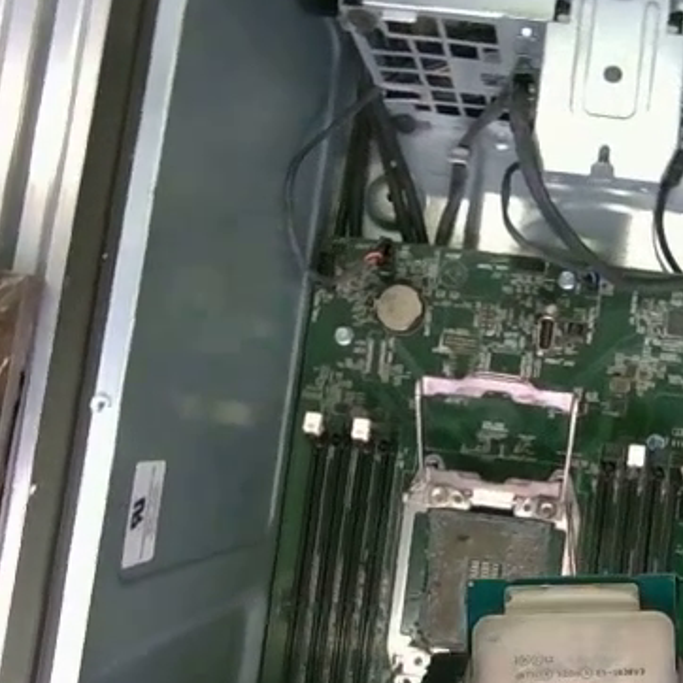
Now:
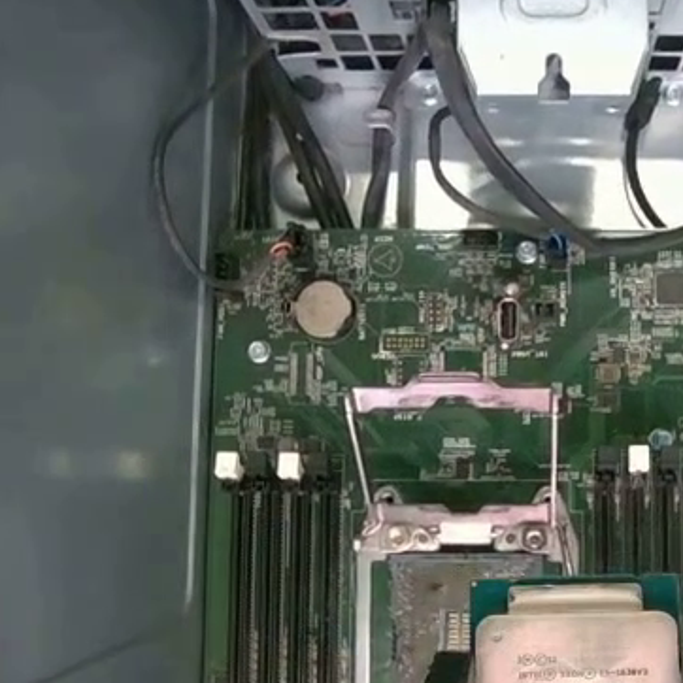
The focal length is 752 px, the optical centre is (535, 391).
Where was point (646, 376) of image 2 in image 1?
[650, 391]
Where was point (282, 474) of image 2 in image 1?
[354, 435]
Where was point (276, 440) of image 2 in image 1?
[349, 407]
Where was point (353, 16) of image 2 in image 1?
[451, 79]
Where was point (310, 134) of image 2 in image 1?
[402, 162]
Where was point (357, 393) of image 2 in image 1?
[425, 380]
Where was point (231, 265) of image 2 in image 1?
[329, 263]
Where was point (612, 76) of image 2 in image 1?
[648, 166]
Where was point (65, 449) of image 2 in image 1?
[212, 398]
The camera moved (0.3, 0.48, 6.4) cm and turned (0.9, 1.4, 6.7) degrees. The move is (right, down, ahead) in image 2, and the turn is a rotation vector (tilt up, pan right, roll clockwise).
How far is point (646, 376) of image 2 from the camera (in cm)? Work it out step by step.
In image 1: (650, 391)
Lens distortion: small
With the camera's turn undone = (650, 391) rotated by (-0.9, -1.4, -6.7) degrees = (631, 390)
Shift in x = 631 − 646 = -15 px
Pixels from centre = 631 − 535 = 96 px
Depth = (focal length × move right − pixels from centre × move ahead) ÷ shift = (752 × 0.3 − 96 × 6.4) ÷ (-15) = (225.6 − 614.4) ÷ (-15) = -388.8 ÷ (-15) = 25.9 cm
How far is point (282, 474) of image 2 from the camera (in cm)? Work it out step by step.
In image 1: (354, 435)
Lens distortion: small
With the camera's turn undone = (354, 435) rotated by (-0.9, -1.4, -6.7) degrees = (341, 469)
Shift in x = 341 − 282 = 59 px
Pixels from centre = 341 − 535 = -194 px
Depth = (focal length × move right − pixels from centre × move ahead) ÷ shift = (752 × 0.3 − (-194) × 6.4) ÷ 59 = (225.6 − (-1241.6)) ÷ 59 = 1467.2 ÷ 59 = 24.9 cm
